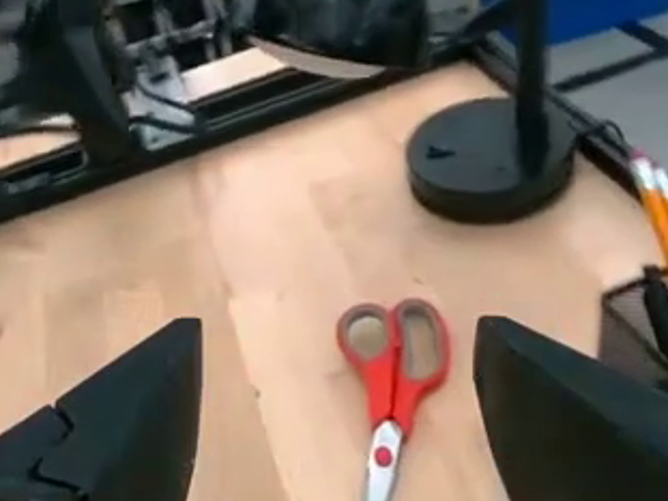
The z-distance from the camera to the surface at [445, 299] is 18.7 inches.
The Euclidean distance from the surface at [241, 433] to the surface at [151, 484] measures 14.2 inches.
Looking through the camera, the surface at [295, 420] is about 16.8 inches away.
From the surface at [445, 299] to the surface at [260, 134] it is 11.2 inches.
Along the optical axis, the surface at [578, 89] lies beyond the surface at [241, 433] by 66.8 inches.
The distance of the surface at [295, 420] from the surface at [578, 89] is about 76.5 inches.
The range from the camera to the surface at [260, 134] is 26.4 inches.
